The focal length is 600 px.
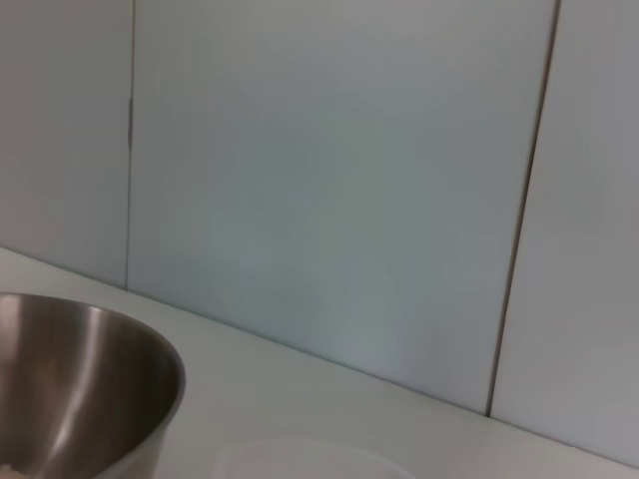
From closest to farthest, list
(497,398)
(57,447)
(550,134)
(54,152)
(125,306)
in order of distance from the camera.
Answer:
(57,447), (550,134), (497,398), (125,306), (54,152)

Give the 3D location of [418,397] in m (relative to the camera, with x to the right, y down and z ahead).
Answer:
(0.074, 0.125, 0.482)

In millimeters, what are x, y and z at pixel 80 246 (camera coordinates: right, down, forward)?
(-276, 7, 684)

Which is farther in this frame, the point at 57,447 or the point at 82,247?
the point at 82,247

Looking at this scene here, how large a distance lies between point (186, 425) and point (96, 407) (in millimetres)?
93

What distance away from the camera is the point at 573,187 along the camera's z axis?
1.320 feet

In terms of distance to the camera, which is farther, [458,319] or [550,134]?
[458,319]

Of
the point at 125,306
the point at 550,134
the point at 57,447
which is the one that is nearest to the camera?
the point at 57,447

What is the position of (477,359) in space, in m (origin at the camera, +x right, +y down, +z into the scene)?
(0.114, 0.090, 0.457)

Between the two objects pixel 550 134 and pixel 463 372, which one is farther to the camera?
pixel 463 372

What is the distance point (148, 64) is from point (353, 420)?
38.7cm

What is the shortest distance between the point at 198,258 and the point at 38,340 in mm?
263

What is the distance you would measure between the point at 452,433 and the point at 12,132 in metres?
0.603

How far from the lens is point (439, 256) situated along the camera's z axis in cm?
46.0

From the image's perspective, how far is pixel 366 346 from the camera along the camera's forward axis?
0.508 metres

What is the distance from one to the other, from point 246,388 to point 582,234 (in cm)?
26.6

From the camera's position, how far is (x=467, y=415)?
46.2 cm

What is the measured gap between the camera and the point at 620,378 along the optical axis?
40.7 centimetres

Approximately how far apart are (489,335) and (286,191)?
0.681 feet

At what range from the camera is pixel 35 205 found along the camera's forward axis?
0.717 metres

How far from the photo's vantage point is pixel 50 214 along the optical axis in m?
0.705

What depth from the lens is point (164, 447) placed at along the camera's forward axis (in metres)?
0.376

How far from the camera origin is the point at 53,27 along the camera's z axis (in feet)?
2.140
